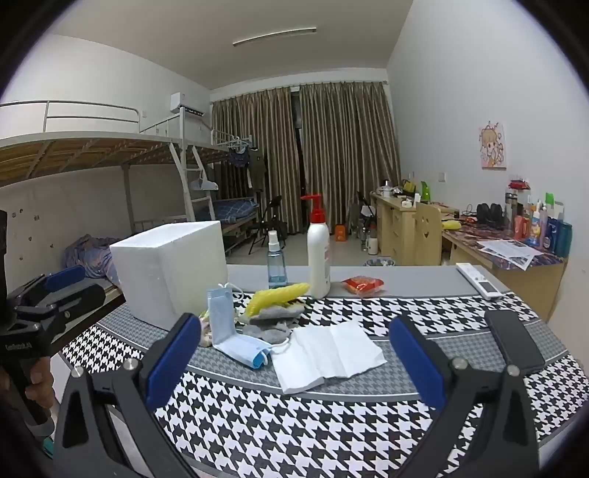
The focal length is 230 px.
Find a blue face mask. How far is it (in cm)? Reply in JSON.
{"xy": [250, 350], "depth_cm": 27.3}
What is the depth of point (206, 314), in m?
0.334
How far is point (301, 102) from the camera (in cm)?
336.7
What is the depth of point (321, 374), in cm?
23.3
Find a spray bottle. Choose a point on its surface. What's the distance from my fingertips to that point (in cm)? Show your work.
Where the fingertips would meet: pixel (296, 312), depth ≈ 12.9 cm
Spray bottle: pixel (317, 234), depth ≈ 40.8 cm
Ahead = object depth - fingertip depth = 40.8 - 12.9 = 27.9 cm
Right of the fingertips ≈ 4.1 cm
Down from the fingertips ≈ -6.5 cm
Straight-line distance = √(ahead² + right² + down²) = √(27.9² + 4.1² + (-6.5)²) = 28.9 cm
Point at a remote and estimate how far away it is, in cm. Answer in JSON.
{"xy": [483, 288], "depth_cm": 35.8}
